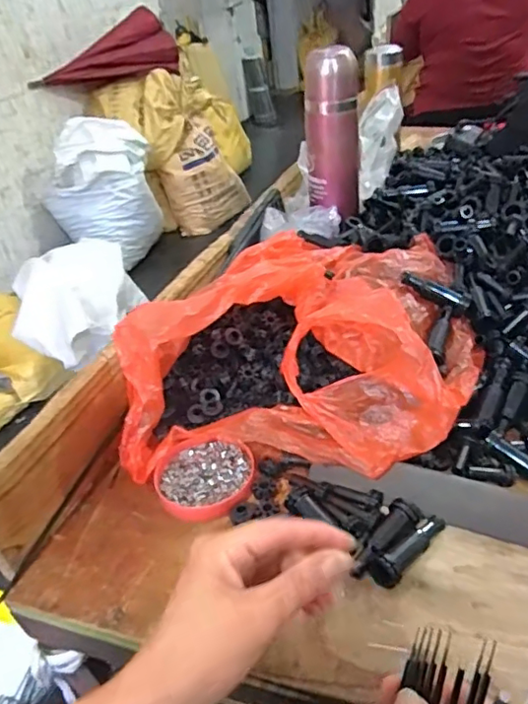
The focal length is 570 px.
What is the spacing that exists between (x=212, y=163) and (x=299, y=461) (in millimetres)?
2498

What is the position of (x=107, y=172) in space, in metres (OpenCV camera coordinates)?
(-0.634, -0.737, 2.492)

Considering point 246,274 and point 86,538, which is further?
point 246,274

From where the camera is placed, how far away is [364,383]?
463mm

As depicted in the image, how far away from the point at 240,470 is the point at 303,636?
15.1 cm

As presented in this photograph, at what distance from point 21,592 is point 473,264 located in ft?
1.587

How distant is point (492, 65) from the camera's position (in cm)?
177.5

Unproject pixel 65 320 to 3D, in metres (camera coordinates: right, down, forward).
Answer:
(-0.608, -0.088, 1.844)

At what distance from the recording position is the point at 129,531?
44.7cm

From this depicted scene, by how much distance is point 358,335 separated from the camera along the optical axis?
50.3 centimetres

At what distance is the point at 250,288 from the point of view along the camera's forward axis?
0.481m

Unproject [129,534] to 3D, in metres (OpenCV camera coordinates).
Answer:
(-0.103, 0.144, 0.445)

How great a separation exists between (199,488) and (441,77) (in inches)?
71.75

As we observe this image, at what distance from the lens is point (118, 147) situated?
2.452 metres

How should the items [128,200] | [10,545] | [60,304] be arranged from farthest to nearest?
[128,200], [60,304], [10,545]

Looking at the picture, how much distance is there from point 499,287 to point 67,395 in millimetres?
410

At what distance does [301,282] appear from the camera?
0.504 meters

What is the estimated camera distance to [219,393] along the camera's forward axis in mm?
535

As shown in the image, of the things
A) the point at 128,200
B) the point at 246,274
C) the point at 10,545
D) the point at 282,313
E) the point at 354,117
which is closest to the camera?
the point at 10,545

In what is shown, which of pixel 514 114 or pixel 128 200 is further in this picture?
pixel 128 200

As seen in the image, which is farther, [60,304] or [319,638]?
[60,304]

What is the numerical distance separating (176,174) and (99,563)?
2.598 meters

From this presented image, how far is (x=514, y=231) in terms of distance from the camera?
564 millimetres
